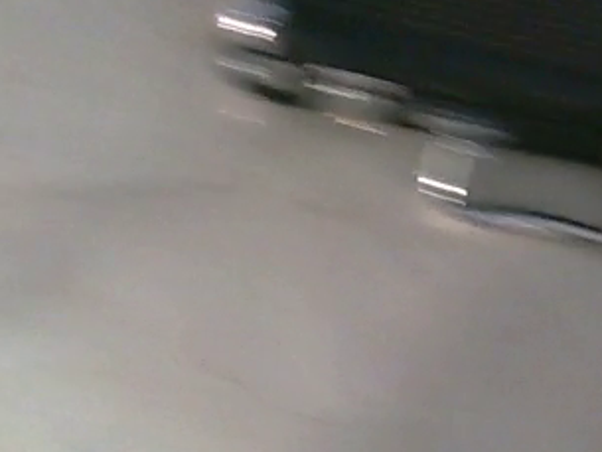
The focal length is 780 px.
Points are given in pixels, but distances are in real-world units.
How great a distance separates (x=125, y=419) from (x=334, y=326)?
91 mm

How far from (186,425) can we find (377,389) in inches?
3.09

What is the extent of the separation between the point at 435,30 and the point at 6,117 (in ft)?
0.594

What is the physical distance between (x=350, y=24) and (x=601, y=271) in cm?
16.1

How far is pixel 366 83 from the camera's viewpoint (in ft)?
1.020

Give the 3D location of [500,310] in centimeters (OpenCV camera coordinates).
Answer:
(8.9, 3.8, 33.8)

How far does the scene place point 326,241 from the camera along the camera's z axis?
1.122 ft

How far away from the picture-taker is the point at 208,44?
0.369 m

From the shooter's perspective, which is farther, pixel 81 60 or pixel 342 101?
pixel 81 60

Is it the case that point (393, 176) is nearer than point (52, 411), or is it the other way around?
point (52, 411)

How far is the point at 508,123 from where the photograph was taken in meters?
0.325

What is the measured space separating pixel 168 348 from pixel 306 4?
0.475 ft

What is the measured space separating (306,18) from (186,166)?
0.086 metres

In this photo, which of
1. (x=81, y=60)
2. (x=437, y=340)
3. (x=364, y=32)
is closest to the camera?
(x=364, y=32)

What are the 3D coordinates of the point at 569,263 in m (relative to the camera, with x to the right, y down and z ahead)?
(0.125, 0.017, 0.348)

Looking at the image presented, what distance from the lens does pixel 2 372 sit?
312 millimetres

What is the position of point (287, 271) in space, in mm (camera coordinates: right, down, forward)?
(-5, 20, 336)

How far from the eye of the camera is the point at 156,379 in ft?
1.035

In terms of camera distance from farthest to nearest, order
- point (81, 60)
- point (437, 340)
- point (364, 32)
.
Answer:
point (81, 60), point (437, 340), point (364, 32)

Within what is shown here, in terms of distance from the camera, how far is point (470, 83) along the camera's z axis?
1.010 ft

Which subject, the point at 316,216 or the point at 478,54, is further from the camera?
the point at 316,216

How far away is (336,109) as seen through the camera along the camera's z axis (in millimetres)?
330

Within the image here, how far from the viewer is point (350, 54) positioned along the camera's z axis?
30.3 cm
